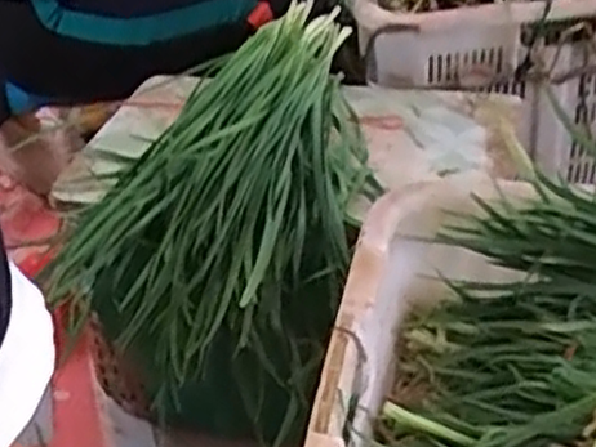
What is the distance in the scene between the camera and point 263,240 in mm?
835

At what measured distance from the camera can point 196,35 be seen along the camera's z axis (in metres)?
1.153

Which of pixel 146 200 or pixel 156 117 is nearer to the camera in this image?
pixel 146 200

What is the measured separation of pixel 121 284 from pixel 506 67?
529 mm

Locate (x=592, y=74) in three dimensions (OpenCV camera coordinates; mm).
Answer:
(362, -184, 1124)

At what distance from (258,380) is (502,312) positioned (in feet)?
0.717

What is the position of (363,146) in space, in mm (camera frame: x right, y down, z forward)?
(69, -82, 965)

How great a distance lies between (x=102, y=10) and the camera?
125.3cm

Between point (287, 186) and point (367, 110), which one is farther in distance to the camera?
point (367, 110)

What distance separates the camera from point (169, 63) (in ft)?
3.788

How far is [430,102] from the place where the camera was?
40.76 inches

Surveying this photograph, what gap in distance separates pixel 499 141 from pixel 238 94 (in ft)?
0.904

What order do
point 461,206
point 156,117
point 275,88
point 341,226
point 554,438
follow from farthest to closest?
1. point 156,117
2. point 275,88
3. point 341,226
4. point 461,206
5. point 554,438

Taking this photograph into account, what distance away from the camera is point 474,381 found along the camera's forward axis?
0.700 metres

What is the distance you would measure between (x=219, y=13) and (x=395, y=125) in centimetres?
29.8

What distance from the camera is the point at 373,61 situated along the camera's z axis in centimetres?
109.3

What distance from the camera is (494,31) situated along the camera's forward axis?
3.460ft

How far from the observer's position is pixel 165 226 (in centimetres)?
85.4

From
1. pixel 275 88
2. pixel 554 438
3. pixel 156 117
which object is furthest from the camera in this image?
pixel 156 117

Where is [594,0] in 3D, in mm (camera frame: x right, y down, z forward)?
(344, -259, 1061)

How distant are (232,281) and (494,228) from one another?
0.233 m

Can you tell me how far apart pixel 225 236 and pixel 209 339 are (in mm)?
96

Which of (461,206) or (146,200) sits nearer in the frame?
(461,206)
